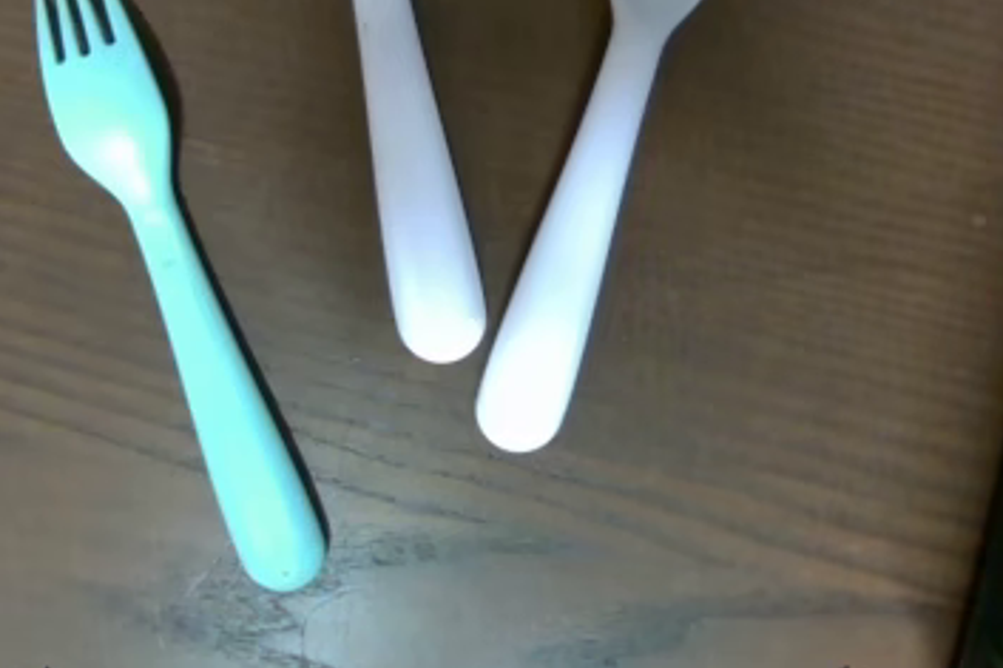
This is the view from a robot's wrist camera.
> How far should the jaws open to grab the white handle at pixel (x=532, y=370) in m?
0.017 metres wide.
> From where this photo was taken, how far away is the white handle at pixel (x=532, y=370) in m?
Depth: 0.228 metres.
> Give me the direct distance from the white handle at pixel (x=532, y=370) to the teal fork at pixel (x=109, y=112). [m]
Estimated: 0.117 metres.
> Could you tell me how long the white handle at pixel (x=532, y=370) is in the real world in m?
I make the white handle at pixel (x=532, y=370) about 0.105 metres.
